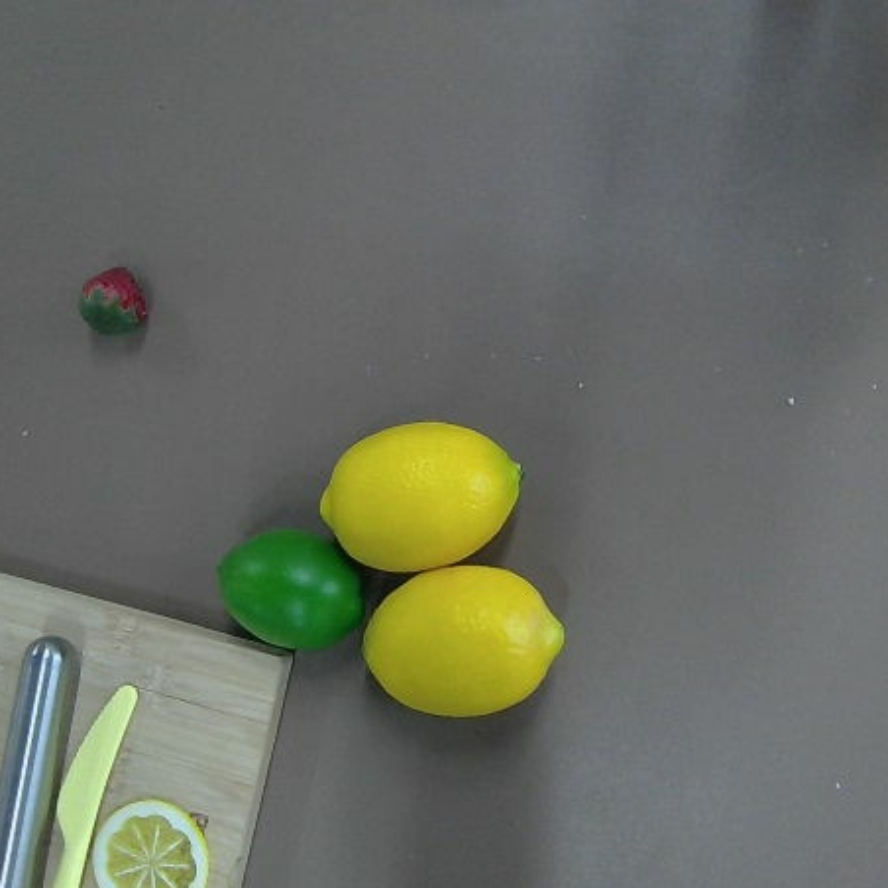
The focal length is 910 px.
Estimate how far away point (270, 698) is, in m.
0.436
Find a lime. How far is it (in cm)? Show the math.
Location: (287, 588)
Edge pixels: (221, 589), (362, 589)
Apparent span = 362 - 221 = 141 px
Real span ~ 6.5 cm
Depth = focal length * real span / apparent span = 910 * 6.5 / 141 = 42.0 cm
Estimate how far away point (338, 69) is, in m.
0.467
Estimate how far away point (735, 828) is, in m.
0.416
